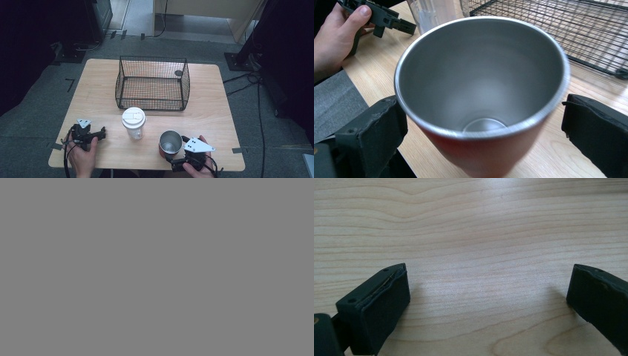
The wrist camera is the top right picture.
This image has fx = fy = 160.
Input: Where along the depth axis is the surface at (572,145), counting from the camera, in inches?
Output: 7in
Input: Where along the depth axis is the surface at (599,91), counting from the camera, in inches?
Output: 8in
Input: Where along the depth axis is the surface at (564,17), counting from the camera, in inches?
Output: 13in
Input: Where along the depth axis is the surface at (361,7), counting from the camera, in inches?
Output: 10in
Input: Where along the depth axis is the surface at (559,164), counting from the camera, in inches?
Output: 6in
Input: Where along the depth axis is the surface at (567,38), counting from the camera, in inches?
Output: 11in
